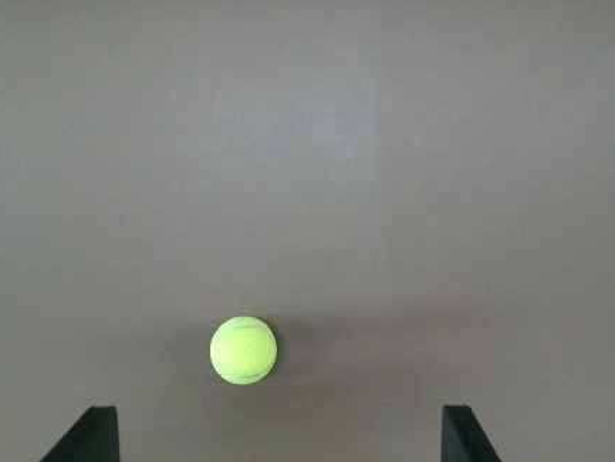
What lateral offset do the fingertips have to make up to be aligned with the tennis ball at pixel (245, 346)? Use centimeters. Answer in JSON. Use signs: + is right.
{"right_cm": -5.8}
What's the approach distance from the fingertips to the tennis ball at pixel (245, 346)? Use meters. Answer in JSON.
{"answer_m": 0.350}
